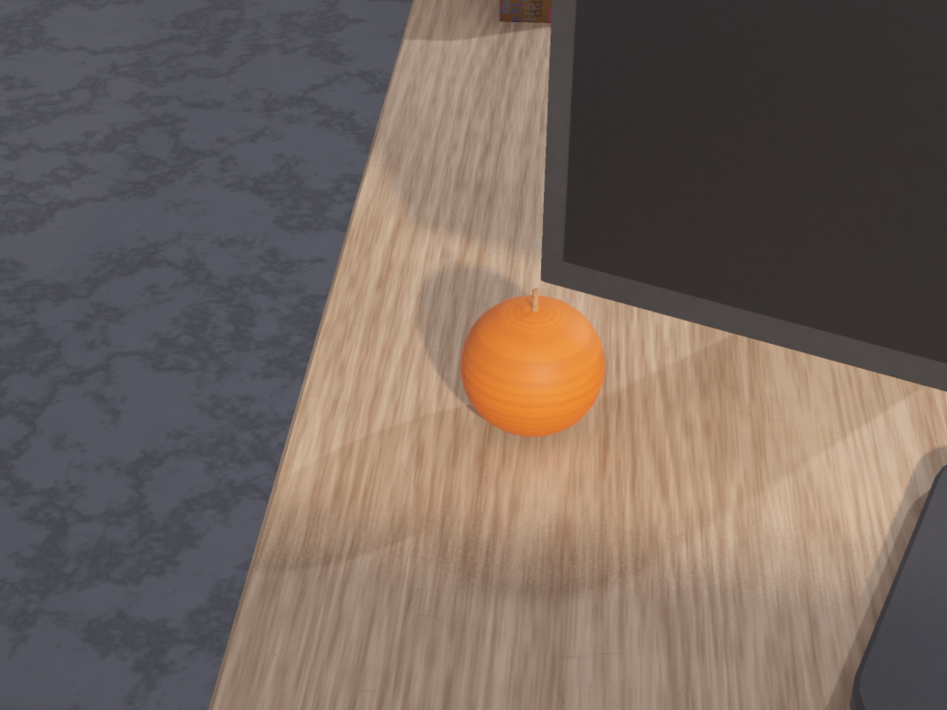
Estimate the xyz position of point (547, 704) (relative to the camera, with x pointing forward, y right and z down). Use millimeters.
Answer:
(541, 25, 119)

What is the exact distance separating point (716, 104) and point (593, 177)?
0.056m

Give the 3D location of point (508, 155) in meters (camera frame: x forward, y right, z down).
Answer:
(0.861, 0.019, -0.108)

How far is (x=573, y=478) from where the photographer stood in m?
0.640

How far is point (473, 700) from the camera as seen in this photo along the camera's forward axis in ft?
1.781

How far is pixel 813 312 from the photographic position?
1.770 feet

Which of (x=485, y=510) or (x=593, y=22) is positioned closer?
(x=593, y=22)

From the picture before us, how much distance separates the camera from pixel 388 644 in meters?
0.564

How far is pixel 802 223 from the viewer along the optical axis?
1.717 ft

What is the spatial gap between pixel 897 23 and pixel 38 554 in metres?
1.411

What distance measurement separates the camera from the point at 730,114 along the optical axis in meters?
0.514

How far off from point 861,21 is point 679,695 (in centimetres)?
23.2

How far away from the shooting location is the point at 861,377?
69.8 cm

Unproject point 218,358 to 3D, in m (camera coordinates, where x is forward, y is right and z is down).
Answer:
(2.012, -0.323, 0.004)

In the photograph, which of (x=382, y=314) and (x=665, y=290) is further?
(x=382, y=314)

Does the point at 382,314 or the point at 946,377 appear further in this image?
the point at 382,314

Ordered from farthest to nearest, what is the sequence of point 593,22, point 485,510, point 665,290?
point 485,510
point 665,290
point 593,22

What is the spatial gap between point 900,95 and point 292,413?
4.869ft

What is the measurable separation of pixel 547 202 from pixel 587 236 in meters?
0.019

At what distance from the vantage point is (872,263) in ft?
1.704

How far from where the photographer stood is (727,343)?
0.718 m

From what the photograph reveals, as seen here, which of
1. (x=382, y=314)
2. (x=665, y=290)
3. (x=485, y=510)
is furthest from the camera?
(x=382, y=314)

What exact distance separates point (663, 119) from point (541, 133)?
35.9 cm
